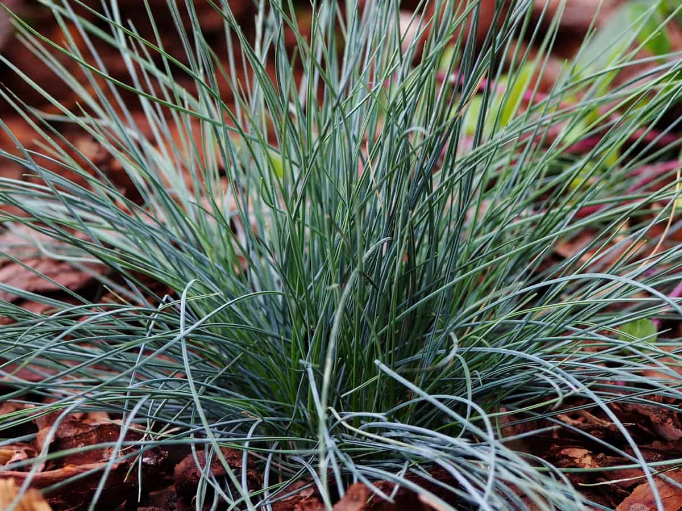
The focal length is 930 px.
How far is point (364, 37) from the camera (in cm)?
44.1
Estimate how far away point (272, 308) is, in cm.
42.4
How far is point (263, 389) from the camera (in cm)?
41.5
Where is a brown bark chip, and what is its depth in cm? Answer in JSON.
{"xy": [216, 469], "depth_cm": 40.3}
